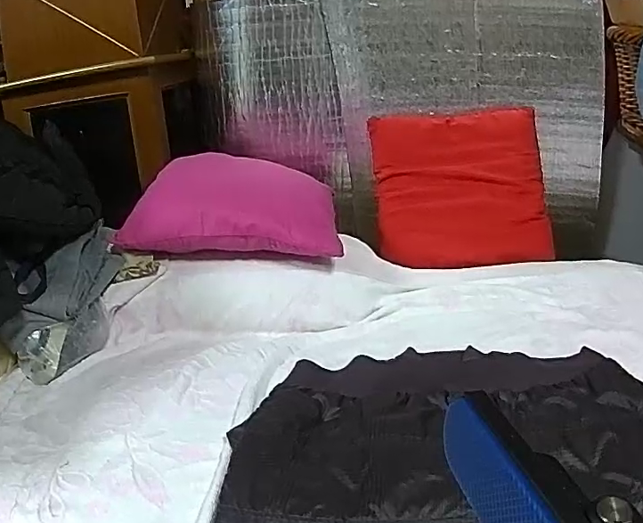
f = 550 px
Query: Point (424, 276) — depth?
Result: about 101.5 centimetres
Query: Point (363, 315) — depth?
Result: about 92.4 centimetres
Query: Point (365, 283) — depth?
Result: about 95.5 centimetres
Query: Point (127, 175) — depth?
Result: about 115.8 centimetres
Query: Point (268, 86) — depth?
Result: about 125.6 centimetres
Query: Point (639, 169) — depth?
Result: about 122.0 centimetres
